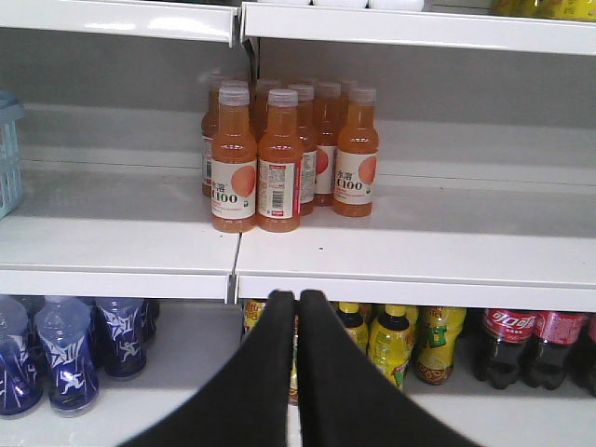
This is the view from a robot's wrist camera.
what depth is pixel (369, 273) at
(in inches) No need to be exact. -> 23 inches, roughly.
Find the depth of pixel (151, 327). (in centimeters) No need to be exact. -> Maybe 85 centimeters.
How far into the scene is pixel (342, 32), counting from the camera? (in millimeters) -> 445 millimeters.
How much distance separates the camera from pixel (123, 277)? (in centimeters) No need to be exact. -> 55 centimeters or so.
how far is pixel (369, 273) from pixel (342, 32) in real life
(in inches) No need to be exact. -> approx 11 inches
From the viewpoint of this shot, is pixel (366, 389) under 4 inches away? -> Yep.
